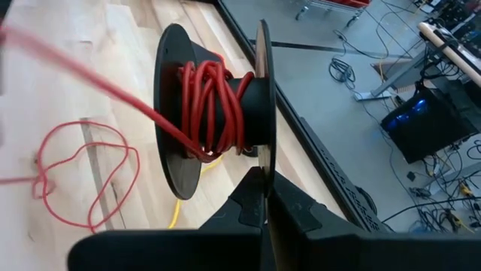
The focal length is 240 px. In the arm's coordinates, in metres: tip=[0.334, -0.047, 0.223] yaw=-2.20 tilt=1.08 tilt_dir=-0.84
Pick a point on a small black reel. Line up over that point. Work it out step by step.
Small black reel: at (258, 111)
Spot straight below the gripper: (176, 270)
Offset right in the picture: about -0.013 m (as if seen from straight overhead; perspective puts the point's pixel right of the landing spot)
Offset up in the picture: about 0.016 m
Picture right, in the arm's axes = (cos(yaw), sin(yaw)) = (cos(-2.20), sin(-2.20)) = (-0.589, -0.808)
Picture up, in the arm's axes = (-sin(yaw), cos(yaw)) = (0.808, -0.589)
Move = offset right * picture right + offset up * picture up = -0.013 * (-0.589, -0.808) + 0.016 * (0.808, -0.589) = (0.021, 0.001) m
Goal = tip + move = (0.334, -0.047) + (0.021, 0.001) = (0.355, -0.046) m
Distance to move = sqrt(0.021^2 + 0.001^2) = 0.021 m
Lined up before moving (within 0.02 m)? 0.021 >= 0.02, so no
